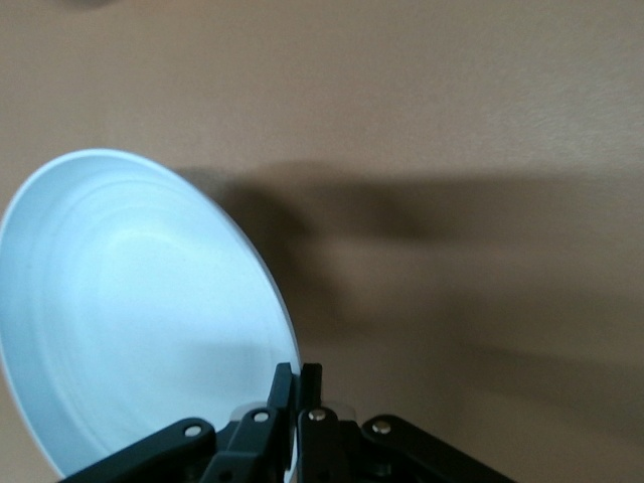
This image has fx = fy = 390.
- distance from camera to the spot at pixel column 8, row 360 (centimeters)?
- 20.9 centimeters
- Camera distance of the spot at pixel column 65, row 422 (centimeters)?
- 21.4 centimeters
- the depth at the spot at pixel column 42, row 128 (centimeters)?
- 29.9 centimeters
